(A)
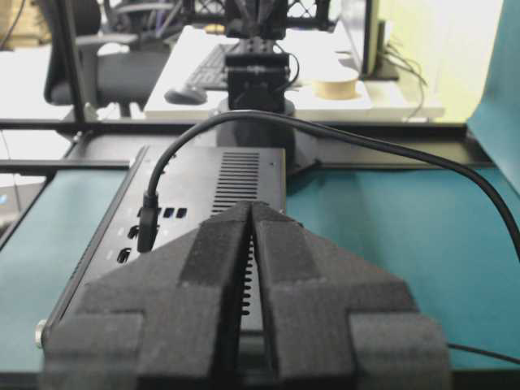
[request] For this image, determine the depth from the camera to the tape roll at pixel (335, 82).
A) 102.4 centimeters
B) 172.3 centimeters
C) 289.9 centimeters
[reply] A
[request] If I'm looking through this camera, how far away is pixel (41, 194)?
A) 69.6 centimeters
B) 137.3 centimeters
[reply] A
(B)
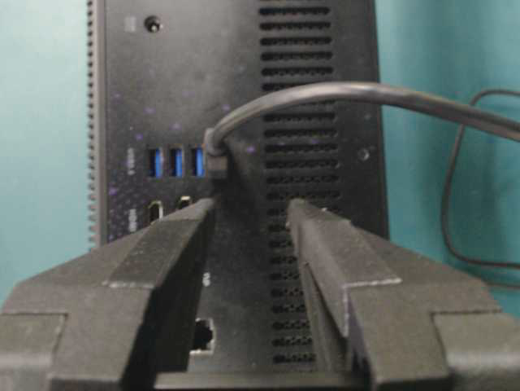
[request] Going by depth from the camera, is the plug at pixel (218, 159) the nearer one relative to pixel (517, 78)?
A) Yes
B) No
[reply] A
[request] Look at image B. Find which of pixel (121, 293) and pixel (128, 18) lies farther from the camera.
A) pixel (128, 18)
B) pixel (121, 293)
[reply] A
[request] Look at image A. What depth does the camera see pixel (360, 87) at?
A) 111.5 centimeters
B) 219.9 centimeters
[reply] A
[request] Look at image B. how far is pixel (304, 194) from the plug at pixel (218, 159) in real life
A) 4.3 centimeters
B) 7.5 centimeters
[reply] A
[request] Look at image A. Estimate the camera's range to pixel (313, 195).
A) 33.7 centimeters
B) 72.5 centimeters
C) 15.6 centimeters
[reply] B
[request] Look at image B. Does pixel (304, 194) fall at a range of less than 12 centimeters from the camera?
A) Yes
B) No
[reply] B
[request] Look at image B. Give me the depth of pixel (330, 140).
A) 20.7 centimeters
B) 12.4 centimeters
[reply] A
